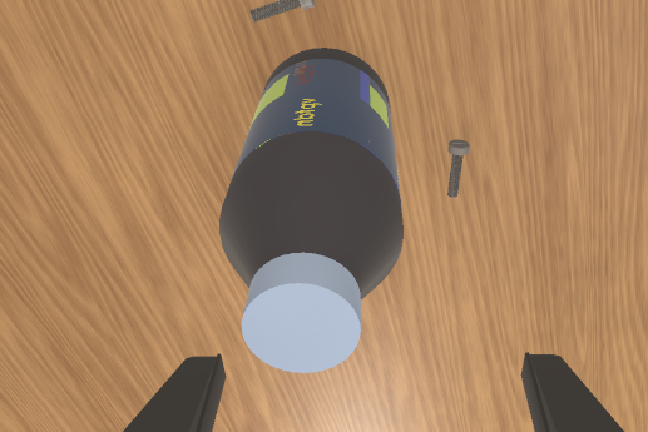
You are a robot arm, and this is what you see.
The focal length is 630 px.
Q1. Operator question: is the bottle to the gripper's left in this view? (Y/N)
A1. Y

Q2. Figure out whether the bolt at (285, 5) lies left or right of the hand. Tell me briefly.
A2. left

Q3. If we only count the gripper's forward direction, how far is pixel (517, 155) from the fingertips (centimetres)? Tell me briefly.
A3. Approx. 16.9 cm.

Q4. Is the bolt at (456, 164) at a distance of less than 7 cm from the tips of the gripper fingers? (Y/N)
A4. N

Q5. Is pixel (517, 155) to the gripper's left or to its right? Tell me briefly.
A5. right

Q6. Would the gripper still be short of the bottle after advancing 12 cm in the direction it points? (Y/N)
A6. N

